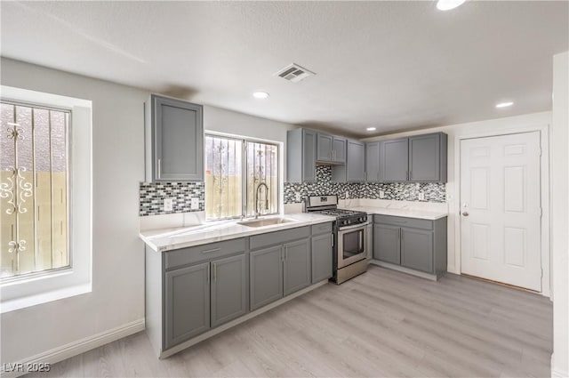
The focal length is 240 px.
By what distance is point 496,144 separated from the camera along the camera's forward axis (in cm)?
333

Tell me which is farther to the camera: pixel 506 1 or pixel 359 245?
pixel 359 245

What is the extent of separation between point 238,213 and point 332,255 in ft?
4.59

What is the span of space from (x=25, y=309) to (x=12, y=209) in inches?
29.8

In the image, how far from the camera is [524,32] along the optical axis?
1.43 m

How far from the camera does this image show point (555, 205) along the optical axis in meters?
1.72

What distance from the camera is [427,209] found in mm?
4008

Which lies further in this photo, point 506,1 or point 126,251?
point 126,251

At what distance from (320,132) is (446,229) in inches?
95.9

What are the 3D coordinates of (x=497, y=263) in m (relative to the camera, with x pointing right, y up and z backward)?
(2.91, -1.02, -3.34)

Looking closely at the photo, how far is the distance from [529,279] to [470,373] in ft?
7.34

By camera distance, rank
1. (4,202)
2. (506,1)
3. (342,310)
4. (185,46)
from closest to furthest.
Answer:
(506,1)
(185,46)
(4,202)
(342,310)

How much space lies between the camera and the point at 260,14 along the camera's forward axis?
1279 mm

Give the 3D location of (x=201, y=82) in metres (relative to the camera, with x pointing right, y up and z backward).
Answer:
(-0.72, 0.93, -2.13)

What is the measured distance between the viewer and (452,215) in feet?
12.3

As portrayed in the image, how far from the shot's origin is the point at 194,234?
2.21 metres

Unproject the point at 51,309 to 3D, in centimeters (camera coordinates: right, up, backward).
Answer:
(-178, -91, -187)

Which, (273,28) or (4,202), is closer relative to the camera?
(273,28)

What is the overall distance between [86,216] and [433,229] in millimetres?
4031

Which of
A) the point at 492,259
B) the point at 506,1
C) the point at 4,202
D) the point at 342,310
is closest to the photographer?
the point at 506,1

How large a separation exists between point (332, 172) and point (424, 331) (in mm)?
2640

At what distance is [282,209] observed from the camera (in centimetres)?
362

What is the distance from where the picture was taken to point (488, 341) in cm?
211
